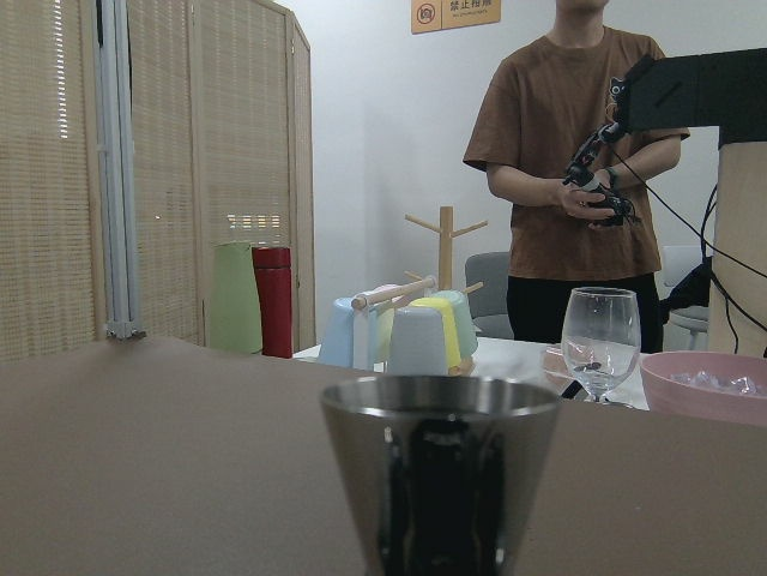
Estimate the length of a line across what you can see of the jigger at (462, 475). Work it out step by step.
Real size ≈ 7.2 cm
Edge pixels: (342, 475), (538, 475)
Size in pixels = 538 − 342 = 196 px
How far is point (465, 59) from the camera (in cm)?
242.0
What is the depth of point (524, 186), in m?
1.440
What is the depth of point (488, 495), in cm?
18.0
